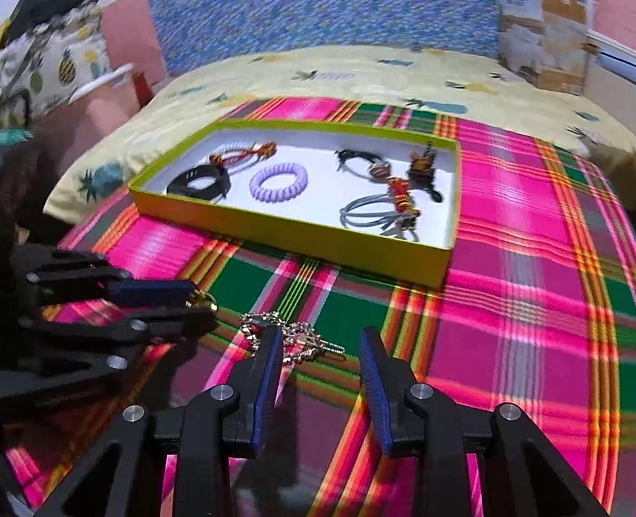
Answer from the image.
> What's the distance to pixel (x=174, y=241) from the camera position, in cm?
Close to 22.2 centimetres.
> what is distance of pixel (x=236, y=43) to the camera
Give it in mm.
Somewhere near 1131 millimetres.
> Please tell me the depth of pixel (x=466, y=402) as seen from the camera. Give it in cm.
About 12.3 centimetres from the camera.
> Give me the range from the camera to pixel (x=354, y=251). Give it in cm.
Roughly 17.6 centimetres from the viewpoint.
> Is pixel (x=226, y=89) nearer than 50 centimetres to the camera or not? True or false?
false
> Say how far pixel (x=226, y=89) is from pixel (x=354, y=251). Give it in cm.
I'd say 91.7 centimetres.
